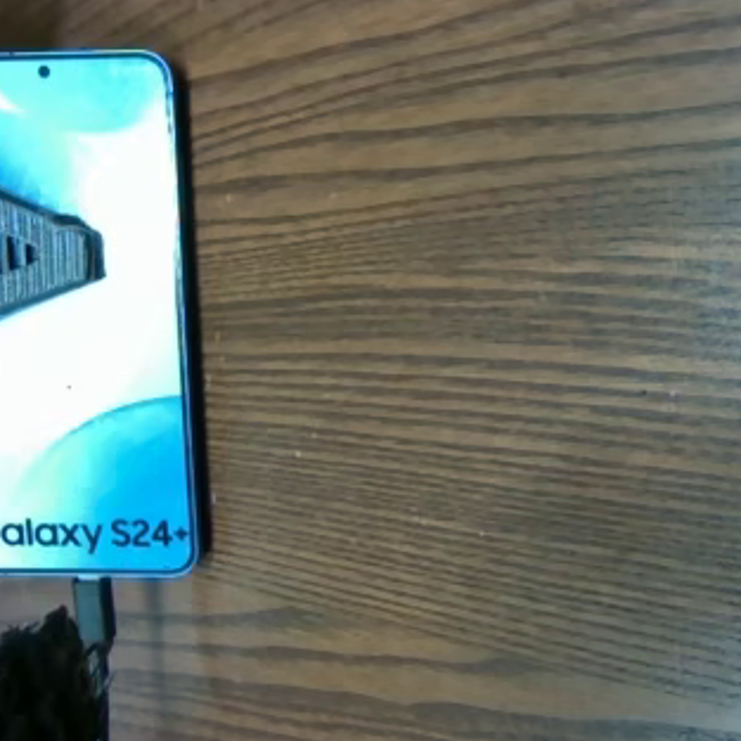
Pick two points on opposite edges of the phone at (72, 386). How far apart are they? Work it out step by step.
True span: about 16.0 cm
Edge pixels: (45, 52), (88, 573)
Span in the image = sqrt((88 - 45)^2 + (573 - 52)^2) = 523 px
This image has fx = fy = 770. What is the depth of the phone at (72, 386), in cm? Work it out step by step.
Depth = focal length * true span / span in the image = 770 * 16.0 / 523 = 23.6 cm
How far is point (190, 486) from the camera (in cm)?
23.8
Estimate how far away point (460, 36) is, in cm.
17.3
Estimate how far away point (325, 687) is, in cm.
22.7
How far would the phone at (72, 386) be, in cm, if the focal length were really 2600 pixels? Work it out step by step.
Depth = focal length * true span / span in the image = 2600 * 16.0 / 523 = 79.5 cm
